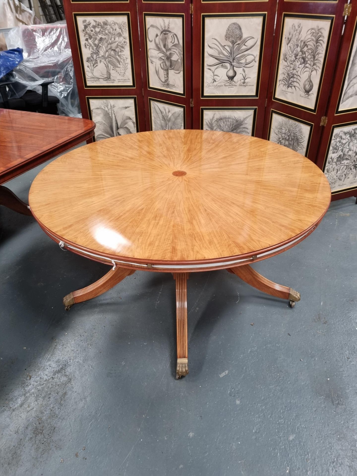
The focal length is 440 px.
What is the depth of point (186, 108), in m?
3.172
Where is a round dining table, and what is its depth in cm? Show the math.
Position in the image: (179, 208)
Endpoints: (31, 211), (329, 203)
Size in pixels = √((329 - 31)² + (211 - 203)²) = 298 px
True size ≈ 126.2 cm
Depth = focal length × true size / size in pixels = 440 × 126.2 / 298 = 186.3 cm
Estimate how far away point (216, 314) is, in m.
2.289
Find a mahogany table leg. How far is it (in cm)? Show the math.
Position in the image: (181, 324)
Endpoints: (181, 273), (181, 376)
Size in pixels = 376 - 273 = 103 px
True size ≈ 47.5 cm
Depth = focal length × true size / size in pixels = 440 × 47.5 / 103 = 202.9 cm
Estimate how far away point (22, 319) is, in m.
2.289
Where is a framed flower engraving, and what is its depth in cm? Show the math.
Position in the image: (302, 59)
Endpoints: (294, 104), (309, 15)
Size in pixels = √((309 - 294)² + (104 - 15)²) = 90 px
True size ≈ 55.3 cm
Depth = focal length × true size / size in pixels = 440 × 55.3 / 90 = 270.4 cm
